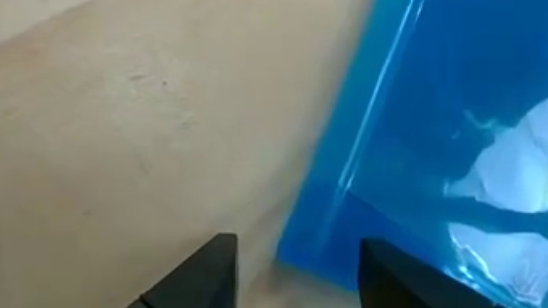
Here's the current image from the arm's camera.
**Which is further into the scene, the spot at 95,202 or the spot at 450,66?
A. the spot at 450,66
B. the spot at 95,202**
A

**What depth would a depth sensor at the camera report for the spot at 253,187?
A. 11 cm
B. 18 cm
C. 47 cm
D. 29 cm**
A

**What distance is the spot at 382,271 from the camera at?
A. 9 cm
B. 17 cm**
A

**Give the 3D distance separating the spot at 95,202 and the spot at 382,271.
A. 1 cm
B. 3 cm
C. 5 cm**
C

